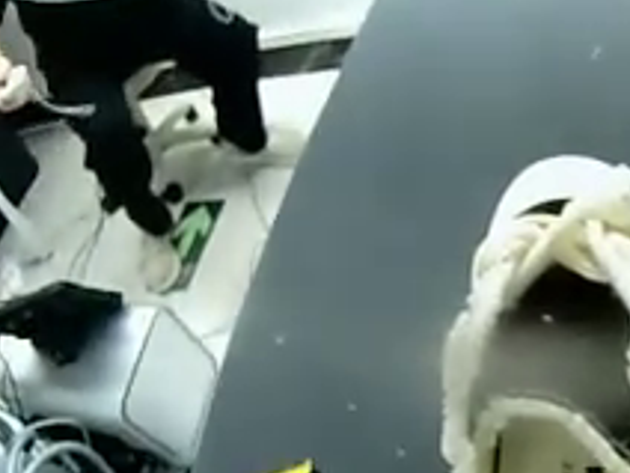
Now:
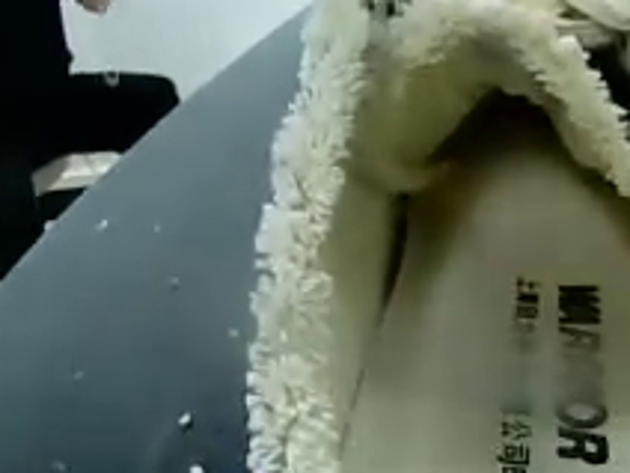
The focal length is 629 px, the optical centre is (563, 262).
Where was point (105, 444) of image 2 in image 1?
out of view
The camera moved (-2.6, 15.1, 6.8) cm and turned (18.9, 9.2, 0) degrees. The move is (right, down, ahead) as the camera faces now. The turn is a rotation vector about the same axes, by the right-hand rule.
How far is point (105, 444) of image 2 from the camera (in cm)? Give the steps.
Match in image 1: out of view, so can't triangulate
Estimated depth: about 11.5 cm
